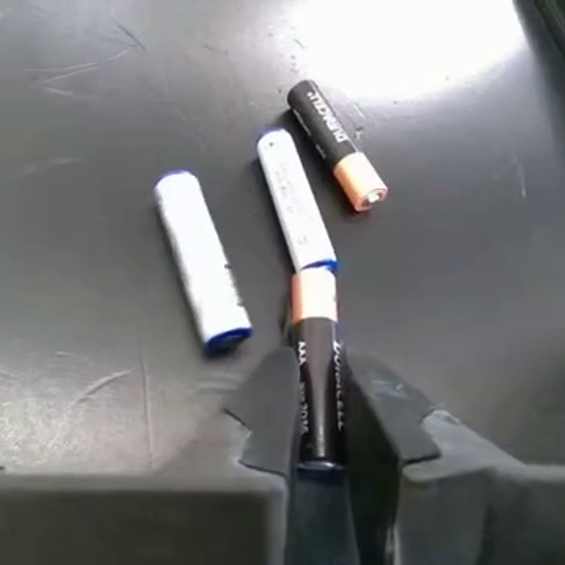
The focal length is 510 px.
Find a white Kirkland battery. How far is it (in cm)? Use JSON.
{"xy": [198, 253], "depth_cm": 9.6}
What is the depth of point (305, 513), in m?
0.09
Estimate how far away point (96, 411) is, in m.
0.08
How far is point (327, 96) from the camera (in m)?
0.14
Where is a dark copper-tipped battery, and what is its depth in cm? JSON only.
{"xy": [363, 185], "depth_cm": 11.5}
